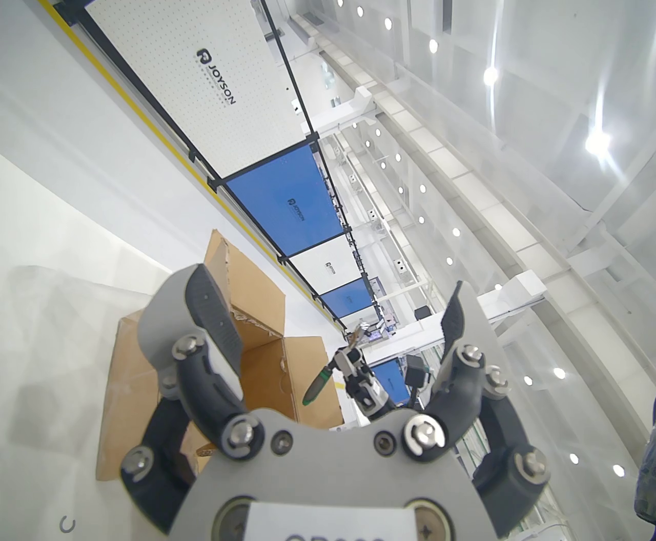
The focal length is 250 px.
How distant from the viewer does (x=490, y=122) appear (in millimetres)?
5126

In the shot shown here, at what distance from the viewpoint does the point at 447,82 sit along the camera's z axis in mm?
5623

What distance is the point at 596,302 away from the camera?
13.751ft

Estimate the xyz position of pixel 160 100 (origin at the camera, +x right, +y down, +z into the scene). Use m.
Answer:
(-1.371, -1.339, 1.816)

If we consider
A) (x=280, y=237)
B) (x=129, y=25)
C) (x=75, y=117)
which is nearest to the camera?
(x=75, y=117)

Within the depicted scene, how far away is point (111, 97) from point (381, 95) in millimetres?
7750

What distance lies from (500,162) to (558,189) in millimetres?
1391

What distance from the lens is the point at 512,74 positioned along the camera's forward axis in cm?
426.6

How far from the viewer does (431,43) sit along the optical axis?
542.2 cm

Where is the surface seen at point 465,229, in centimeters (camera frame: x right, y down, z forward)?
(352.2, -111.8, 653.5)

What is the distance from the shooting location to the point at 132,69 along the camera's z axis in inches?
63.68

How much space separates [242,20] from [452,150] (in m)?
6.32

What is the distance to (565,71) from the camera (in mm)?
3450

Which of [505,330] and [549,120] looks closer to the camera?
[549,120]

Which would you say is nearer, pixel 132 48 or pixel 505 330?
pixel 132 48

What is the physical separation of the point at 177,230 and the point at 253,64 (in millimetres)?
1405

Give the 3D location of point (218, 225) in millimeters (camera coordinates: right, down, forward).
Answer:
(-1097, -429, 2293)

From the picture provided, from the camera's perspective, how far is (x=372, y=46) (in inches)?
280.92

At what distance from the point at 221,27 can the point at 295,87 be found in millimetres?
655

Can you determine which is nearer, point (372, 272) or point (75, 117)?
point (75, 117)

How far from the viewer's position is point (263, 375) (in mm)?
593

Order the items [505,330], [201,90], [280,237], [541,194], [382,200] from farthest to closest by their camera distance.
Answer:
[382,200] > [505,330] > [541,194] > [280,237] > [201,90]

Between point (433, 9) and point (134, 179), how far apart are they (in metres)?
6.80
